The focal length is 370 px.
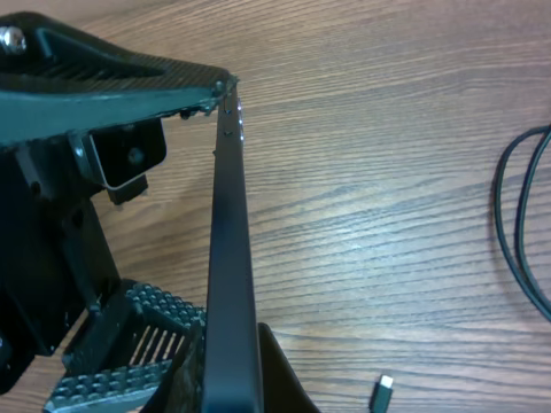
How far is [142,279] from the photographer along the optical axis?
34.0 cm

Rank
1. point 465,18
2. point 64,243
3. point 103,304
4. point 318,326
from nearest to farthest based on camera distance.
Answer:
point 64,243 → point 103,304 → point 318,326 → point 465,18

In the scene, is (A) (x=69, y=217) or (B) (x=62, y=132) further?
(A) (x=69, y=217)

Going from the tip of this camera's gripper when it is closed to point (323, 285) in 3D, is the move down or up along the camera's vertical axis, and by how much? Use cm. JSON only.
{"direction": "down", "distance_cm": 3.1}

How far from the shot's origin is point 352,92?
1.194 feet

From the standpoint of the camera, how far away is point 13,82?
72mm

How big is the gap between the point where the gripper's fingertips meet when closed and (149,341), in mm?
78

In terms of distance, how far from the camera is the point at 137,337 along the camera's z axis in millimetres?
154

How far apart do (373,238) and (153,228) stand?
0.666 ft

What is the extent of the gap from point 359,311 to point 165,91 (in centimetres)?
26.8

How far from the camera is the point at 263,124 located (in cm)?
36.8

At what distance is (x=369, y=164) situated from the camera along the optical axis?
341mm

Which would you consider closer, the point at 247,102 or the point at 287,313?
the point at 287,313

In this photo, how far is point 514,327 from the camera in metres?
0.29

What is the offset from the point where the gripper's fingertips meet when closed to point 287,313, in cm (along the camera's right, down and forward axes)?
(1.8, 5.5, 21.9)

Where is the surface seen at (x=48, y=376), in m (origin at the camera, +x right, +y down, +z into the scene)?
(-0.210, 0.158, 0.325)

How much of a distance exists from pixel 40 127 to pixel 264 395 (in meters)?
0.07

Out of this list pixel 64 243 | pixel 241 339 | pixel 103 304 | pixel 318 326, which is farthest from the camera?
pixel 318 326

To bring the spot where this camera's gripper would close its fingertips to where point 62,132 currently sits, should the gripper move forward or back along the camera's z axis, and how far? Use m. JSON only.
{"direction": "back", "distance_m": 0.020}

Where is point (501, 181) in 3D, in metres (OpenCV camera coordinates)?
(0.183, -0.020, 0.319)

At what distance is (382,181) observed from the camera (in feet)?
1.10

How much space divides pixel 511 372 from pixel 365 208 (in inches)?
6.17

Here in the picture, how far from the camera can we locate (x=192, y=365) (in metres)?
0.07

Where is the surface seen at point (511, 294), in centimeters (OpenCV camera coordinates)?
(17.7, 6.6, 29.7)

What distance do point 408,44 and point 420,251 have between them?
0.665 ft

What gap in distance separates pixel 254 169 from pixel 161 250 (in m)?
0.12

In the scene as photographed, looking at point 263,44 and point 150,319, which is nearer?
point 150,319
